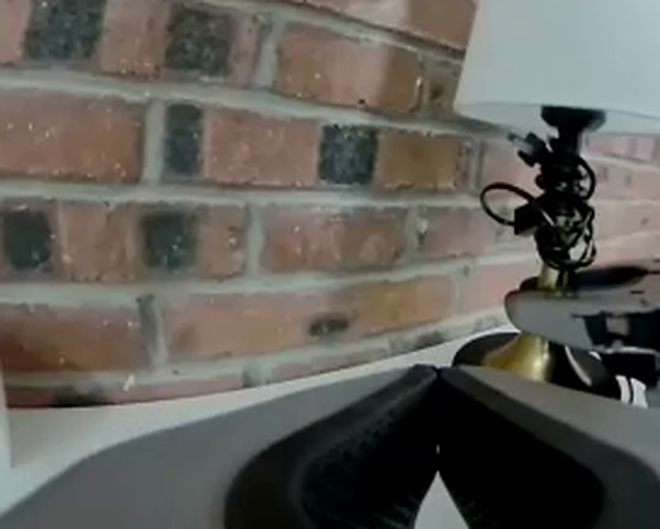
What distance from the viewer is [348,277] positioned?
28.1cm

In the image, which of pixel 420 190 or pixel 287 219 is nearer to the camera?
pixel 287 219

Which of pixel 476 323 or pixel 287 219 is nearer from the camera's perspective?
pixel 287 219

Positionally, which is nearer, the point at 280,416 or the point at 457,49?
the point at 280,416

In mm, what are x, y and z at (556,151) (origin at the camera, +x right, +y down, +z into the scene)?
(150, -73, 204)

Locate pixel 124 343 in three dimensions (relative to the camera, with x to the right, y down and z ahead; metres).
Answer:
(-0.132, 0.053, 0.238)

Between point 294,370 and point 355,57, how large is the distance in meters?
0.233

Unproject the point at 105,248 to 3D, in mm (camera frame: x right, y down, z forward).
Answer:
(-133, -5, 215)

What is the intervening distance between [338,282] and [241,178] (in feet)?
0.339

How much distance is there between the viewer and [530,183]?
322 millimetres

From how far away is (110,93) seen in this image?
186 millimetres

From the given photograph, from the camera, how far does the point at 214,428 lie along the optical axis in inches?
3.33

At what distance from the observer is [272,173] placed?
0.234 m

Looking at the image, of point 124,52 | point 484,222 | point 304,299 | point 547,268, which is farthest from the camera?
point 484,222

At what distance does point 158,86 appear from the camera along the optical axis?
0.634ft

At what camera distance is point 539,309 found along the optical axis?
20.3 centimetres

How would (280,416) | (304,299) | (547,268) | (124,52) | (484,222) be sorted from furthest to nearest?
(484,222), (304,299), (547,268), (124,52), (280,416)

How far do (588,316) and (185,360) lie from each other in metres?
0.256

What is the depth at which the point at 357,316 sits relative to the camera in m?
0.297

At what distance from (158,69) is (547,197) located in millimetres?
255

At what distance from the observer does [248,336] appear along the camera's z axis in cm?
26.7

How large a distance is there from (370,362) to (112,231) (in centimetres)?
21.4

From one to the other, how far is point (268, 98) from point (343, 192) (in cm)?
8.1
